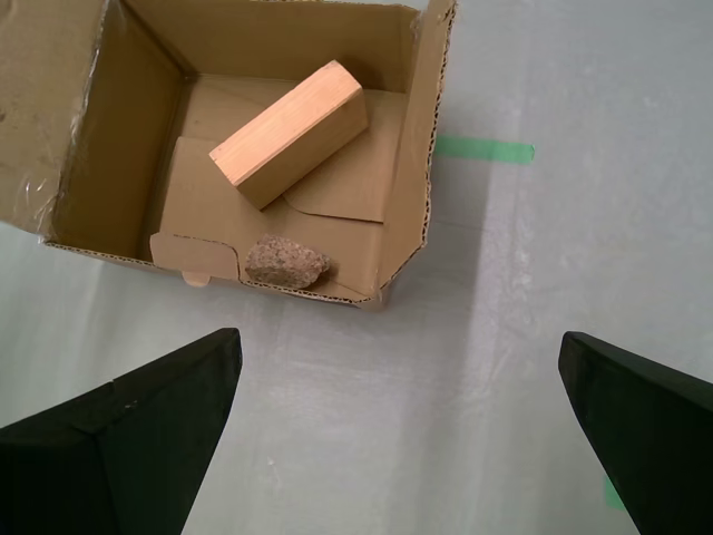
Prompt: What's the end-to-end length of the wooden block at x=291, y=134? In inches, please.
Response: 5 in

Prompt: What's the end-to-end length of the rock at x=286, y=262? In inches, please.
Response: 3 in

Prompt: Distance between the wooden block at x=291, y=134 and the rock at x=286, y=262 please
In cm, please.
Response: 10 cm

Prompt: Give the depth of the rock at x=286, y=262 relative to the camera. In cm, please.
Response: 35 cm

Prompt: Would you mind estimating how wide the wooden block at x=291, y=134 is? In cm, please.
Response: 6 cm

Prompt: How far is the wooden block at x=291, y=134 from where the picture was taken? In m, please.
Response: 0.33 m

